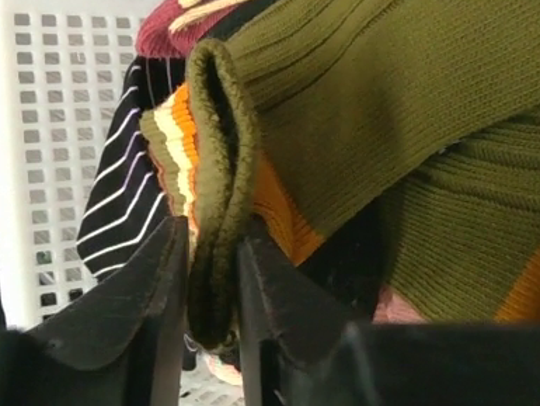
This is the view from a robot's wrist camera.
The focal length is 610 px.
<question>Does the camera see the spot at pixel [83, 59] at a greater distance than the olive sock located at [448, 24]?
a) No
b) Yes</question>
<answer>b</answer>
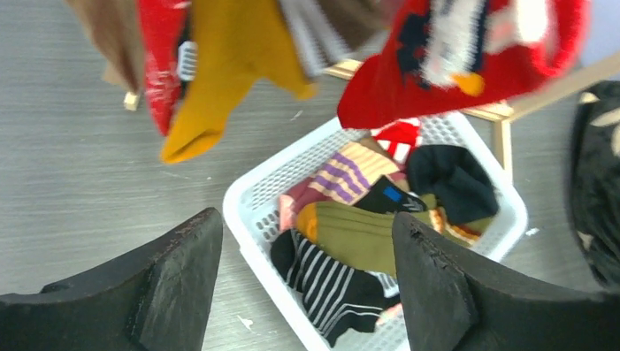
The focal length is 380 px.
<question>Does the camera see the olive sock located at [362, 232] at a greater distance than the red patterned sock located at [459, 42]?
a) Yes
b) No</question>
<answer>a</answer>
